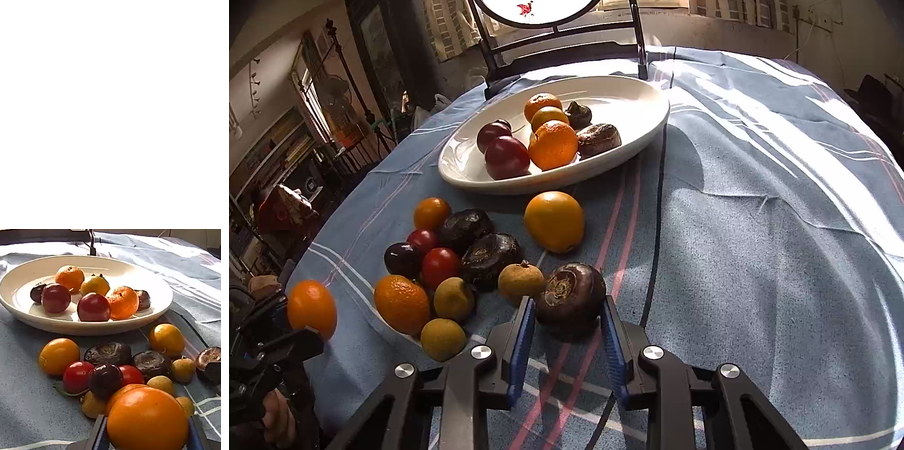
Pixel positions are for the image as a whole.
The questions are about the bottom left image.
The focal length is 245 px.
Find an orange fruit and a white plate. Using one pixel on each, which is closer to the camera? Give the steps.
Orange fruit: at (147, 424), depth ≈ 10.4 cm
White plate: at (17, 299), depth ≈ 29.7 cm
Compare the depths: 10.4 < 29.7
Closer to the camera: orange fruit
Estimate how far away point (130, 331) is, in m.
0.31
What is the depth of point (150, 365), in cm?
23.2
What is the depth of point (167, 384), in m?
0.21
